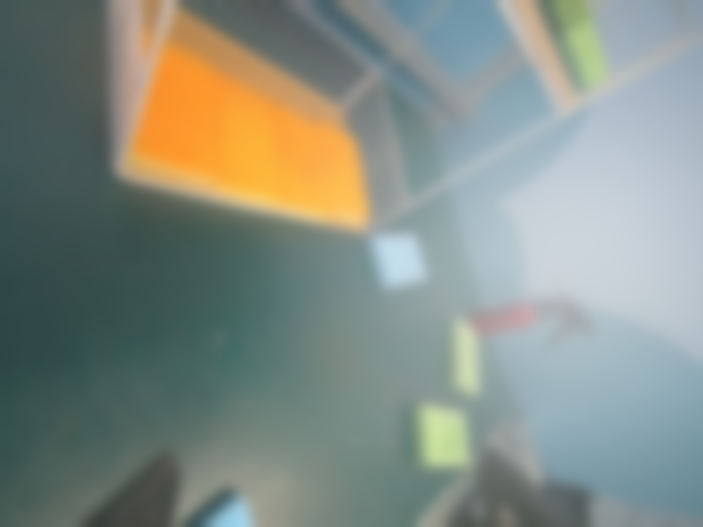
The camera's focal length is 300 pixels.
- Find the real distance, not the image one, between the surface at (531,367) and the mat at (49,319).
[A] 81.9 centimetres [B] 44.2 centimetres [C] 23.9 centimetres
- [A] 81.9 centimetres
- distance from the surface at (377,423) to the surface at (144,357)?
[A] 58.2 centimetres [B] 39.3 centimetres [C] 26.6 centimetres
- [C] 26.6 centimetres
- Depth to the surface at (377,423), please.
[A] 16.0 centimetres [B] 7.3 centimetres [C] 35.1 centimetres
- [C] 35.1 centimetres
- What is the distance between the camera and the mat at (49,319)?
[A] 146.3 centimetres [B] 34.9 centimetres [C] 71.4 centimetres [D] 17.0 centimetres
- [D] 17.0 centimetres
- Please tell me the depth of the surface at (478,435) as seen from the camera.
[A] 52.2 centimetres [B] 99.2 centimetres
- [A] 52.2 centimetres
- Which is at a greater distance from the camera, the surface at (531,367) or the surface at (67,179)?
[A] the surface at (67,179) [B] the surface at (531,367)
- [B] the surface at (531,367)
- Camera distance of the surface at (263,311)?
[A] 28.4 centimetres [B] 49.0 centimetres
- [A] 28.4 centimetres
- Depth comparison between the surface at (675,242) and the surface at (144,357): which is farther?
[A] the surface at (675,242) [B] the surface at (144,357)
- [A] the surface at (675,242)
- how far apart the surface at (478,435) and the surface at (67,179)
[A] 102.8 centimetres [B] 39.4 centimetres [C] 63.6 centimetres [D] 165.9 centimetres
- [C] 63.6 centimetres
